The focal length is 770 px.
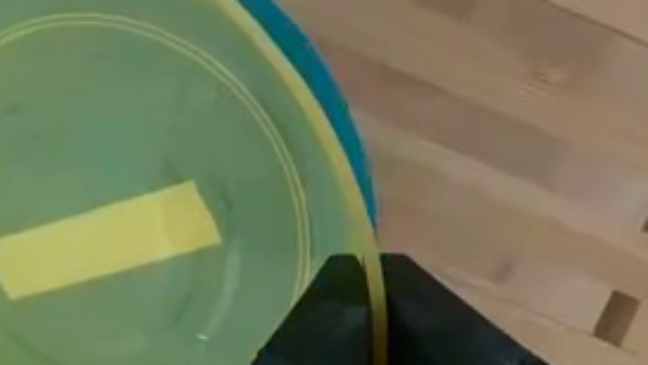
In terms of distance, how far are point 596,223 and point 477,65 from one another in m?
0.045

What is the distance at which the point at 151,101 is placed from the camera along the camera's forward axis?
5.22 inches

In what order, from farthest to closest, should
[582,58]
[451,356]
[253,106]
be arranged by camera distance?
[582,58]
[253,106]
[451,356]

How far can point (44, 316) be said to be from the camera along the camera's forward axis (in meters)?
0.142

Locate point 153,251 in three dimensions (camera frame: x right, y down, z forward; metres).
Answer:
(-0.031, 0.012, 0.139)

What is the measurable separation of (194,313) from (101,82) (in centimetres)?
4.4

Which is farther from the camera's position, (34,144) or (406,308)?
(34,144)

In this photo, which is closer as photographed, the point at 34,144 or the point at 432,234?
the point at 34,144

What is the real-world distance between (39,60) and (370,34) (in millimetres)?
75

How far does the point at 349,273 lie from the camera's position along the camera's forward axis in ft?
0.312

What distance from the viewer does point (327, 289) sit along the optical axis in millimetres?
89

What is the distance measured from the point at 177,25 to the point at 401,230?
77mm

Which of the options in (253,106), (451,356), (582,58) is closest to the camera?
(451,356)

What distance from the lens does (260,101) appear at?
0.424 feet

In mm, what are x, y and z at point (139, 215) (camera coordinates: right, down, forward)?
(-33, 6, 138)

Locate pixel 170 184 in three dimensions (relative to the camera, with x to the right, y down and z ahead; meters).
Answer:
(-0.027, 0.000, 0.136)

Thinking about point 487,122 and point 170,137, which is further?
point 487,122

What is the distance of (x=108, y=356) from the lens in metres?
0.141

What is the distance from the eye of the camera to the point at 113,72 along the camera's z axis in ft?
0.432

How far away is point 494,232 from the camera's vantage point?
7.02 inches

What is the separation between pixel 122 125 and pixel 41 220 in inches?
0.94

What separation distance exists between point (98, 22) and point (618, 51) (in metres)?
0.113

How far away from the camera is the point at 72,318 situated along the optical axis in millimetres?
142
